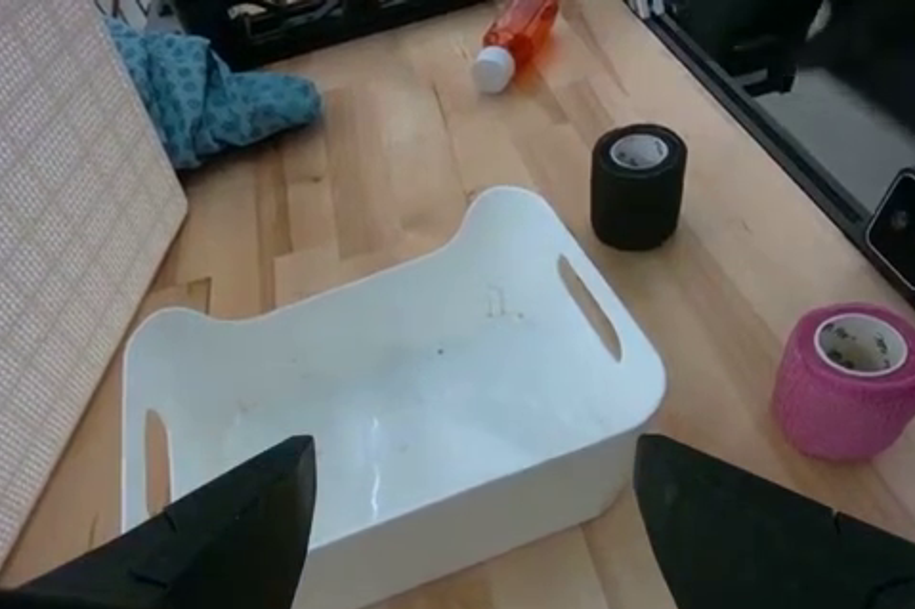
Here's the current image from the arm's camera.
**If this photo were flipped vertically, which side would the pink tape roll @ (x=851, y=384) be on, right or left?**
right

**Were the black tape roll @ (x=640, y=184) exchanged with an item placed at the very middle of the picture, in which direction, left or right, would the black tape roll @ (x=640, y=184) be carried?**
left

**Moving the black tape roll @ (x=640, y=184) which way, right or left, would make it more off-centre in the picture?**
right

